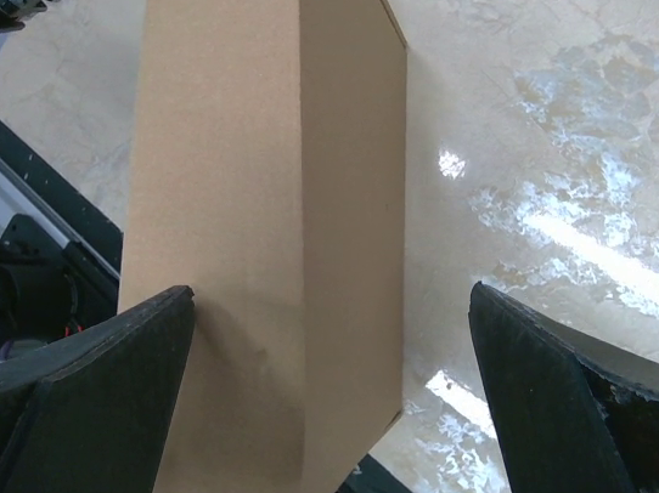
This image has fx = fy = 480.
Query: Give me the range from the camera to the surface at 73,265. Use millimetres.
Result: 427 mm
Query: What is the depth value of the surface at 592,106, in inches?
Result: 11.6 in
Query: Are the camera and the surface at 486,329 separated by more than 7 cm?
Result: yes
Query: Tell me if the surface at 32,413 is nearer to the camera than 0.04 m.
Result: no
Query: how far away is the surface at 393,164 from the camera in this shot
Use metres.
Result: 0.295 m
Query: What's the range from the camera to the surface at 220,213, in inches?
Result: 6.2 in
